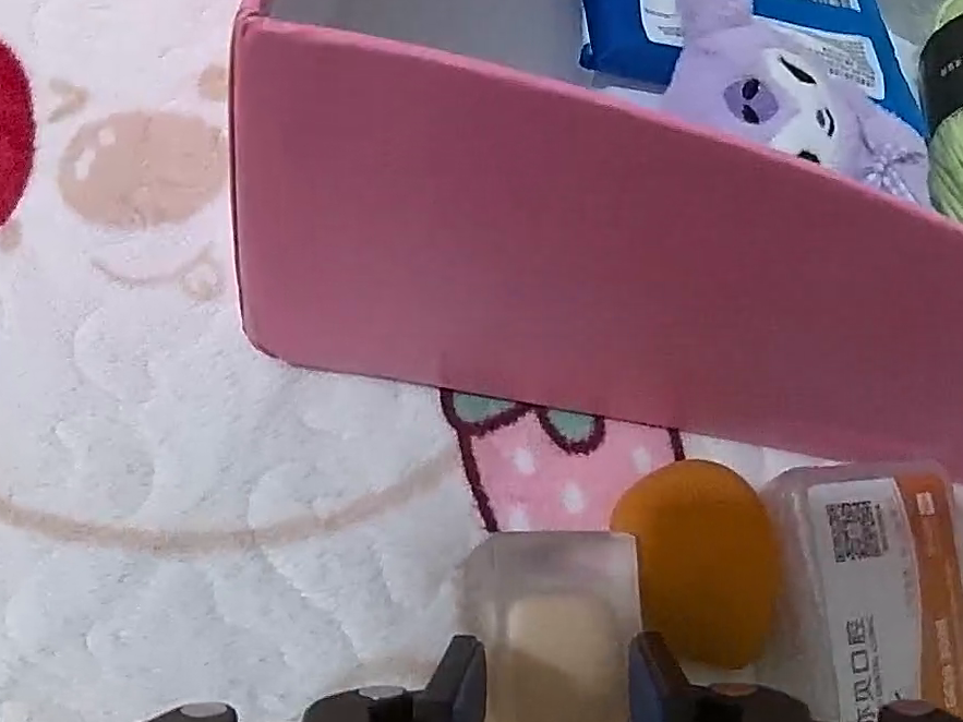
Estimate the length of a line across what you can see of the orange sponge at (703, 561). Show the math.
Actual size ≈ 5.2 cm
Edges: (668, 464), (742, 666)
Apparent size = √((742 - 668)² + (666 - 464)²) = 215 px
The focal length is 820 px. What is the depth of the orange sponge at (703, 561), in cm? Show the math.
Depth = focal length × actual size / apparent size = 820 × 5.2 / 215 = 19.8 cm
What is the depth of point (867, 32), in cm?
25.1
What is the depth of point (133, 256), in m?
0.179
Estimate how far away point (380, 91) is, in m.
0.091
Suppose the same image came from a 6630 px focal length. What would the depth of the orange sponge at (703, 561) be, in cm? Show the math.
Depth = focal length × actual size / apparent size = 6630 × 5.2 / 215 = 160.4 cm
